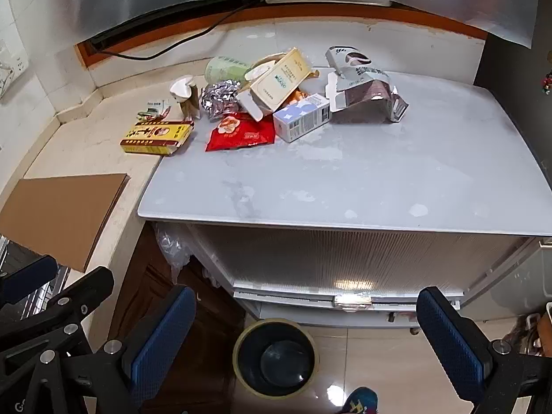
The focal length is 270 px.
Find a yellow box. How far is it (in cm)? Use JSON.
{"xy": [156, 136], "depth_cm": 42.9}
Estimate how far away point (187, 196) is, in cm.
38.3
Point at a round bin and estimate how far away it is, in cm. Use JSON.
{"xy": [276, 358], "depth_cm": 92.9}
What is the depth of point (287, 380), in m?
0.88
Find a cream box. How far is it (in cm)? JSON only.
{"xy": [280, 82], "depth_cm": 43.0}
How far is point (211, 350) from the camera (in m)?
0.70
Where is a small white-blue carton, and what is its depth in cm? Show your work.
Location: (302, 118)
Edge pixels: (294, 103), (310, 132)
Size in pixels = sqrt((310 - 294)^2 + (132 - 103)^2) = 33 px
Physical size: about 5.6 cm
Distance from the camera = focal length * physical size / size in pixels = 270 * 5.6 / 33 = 45.8 cm
